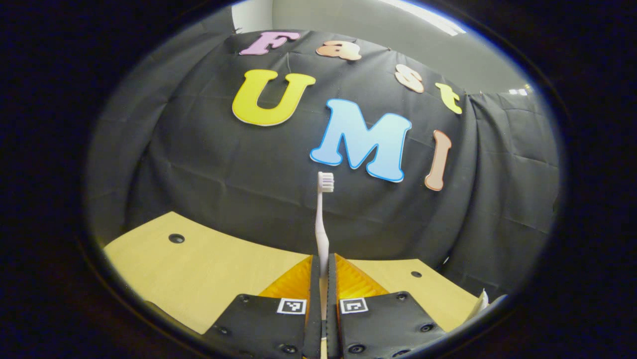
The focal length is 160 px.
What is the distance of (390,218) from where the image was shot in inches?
22.46

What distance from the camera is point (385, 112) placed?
1.770 feet

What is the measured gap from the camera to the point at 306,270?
9.3 cm

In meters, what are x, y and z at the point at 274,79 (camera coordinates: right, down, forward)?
(-0.178, -0.472, 0.488)

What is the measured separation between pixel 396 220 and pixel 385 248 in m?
0.141

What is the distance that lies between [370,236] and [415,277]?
285mm

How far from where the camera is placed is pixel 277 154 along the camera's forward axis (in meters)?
0.506

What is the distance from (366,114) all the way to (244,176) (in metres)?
0.510

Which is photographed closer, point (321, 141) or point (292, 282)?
point (292, 282)

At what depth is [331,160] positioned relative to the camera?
530 millimetres

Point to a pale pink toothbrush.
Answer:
(321, 219)

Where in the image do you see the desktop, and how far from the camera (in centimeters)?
[199, 269], 25.3 centimeters

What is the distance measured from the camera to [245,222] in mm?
500

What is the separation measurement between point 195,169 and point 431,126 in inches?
40.39

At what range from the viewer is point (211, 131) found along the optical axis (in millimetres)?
465

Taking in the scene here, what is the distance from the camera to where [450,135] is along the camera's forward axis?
56.6 cm

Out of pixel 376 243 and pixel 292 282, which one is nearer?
pixel 292 282

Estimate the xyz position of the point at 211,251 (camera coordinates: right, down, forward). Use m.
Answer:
(-0.321, 0.229, 0.353)
